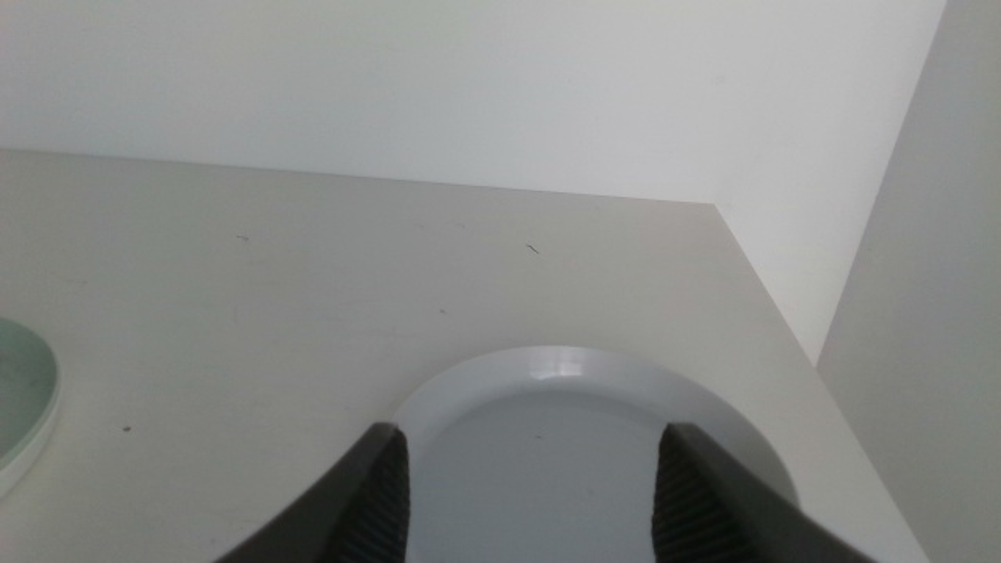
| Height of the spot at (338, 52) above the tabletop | 4.3 inches. |
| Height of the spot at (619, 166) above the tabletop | 1.1 inches. |
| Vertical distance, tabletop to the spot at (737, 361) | 0.0 inches. |
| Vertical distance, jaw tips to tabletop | 6.3 inches. |
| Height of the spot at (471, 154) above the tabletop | 1.2 inches. |
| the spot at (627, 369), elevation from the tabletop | 0.7 inches. |
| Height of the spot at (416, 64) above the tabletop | 4.2 inches. |
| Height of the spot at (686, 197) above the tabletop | 0.0 inches. |
